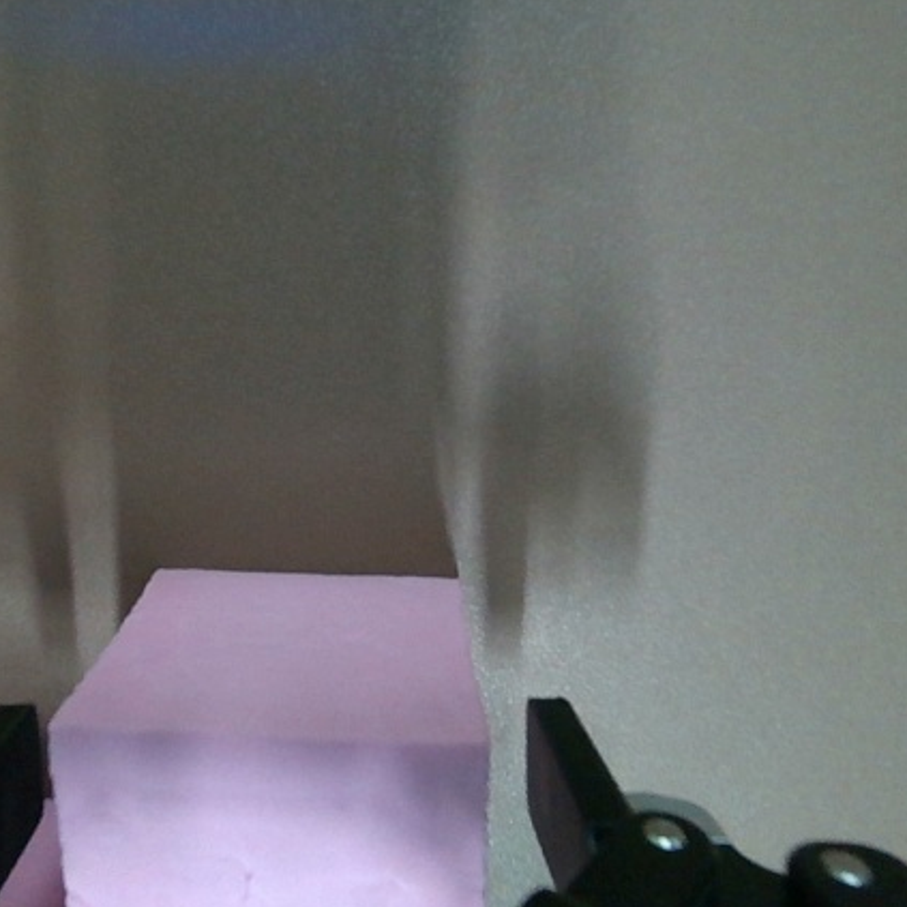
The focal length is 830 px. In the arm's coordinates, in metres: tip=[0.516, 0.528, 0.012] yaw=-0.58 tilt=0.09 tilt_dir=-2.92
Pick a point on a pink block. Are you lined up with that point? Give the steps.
Pink block: pixel (273, 749)
Going straight down, the gripper lands at: (284, 710)
Gap right in the picture ≈ 0.004 m
Gap up in the picture ≈ 0.021 m, after correcting for the viewing angle (in raw pixels, the point is below the landing spot)
Picture right, in the arm's axes = (cos(yaw), sin(yaw)) = (cos(-0.58), sin(-0.58)) = (0.836, -0.548)
Picture up, in the arm's axes = (-sin(yaw), cos(yaw)) = (0.548, 0.836)
Move = gap right × picture right + gap up × picture up = 0.004 × (0.836, -0.548) + 0.021 × (0.548, 0.836) = (0.015, 0.015) m
Goal = tip + move = (0.516, 0.528) + (0.015, 0.015) = (0.531, 0.543) m
Length of the move = √(0.015² + 0.015²) = 0.021 m
Lined up (within 0.02 m)? 0.021 ≥ 0.02, so no
